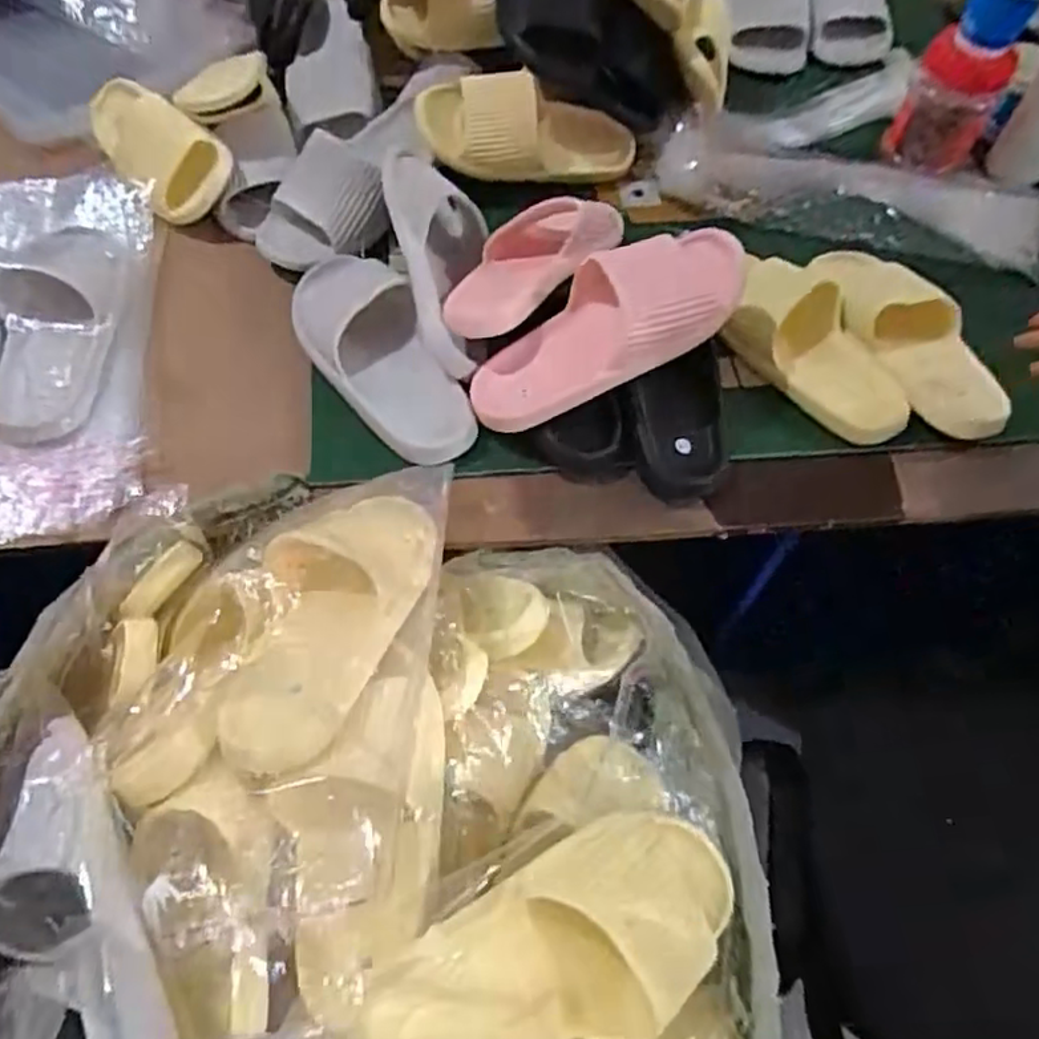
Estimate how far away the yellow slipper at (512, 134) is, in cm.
89.7
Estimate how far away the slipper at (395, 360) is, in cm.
77.8
